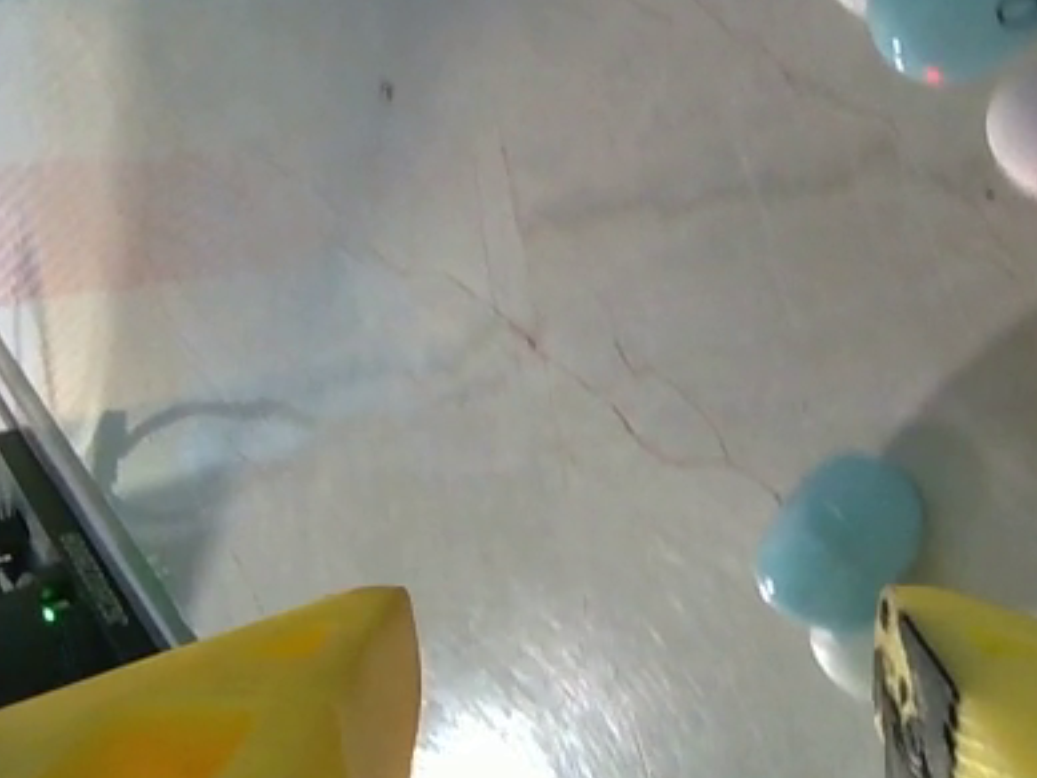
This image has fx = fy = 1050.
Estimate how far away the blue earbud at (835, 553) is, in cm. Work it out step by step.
Real span ~ 2.1 cm
Endpoints: (791, 620), (895, 465)
Span in the image = sqrt((895 - 791)**2 + (620 - 465)**2) = 187 px
Distance from the camera = focal length * real span / span in the image = 1050 * 2.1 / 187 = 11.8 cm
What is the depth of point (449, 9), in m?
0.17
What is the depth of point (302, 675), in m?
0.07
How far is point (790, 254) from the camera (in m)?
0.13
